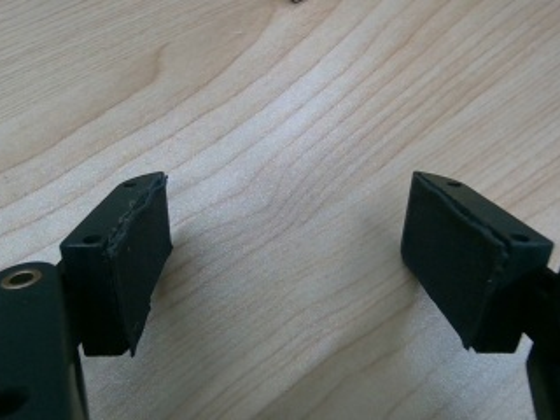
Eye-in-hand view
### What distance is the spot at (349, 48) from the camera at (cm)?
14.1 cm or so.

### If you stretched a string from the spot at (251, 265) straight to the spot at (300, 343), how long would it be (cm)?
Just about 2.4 cm.

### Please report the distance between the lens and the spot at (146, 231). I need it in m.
Approximately 0.079 m.

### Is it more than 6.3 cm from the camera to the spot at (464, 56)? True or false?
True

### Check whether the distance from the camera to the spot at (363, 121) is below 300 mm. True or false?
True

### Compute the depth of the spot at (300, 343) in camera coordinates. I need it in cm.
9.5 cm, roughly.

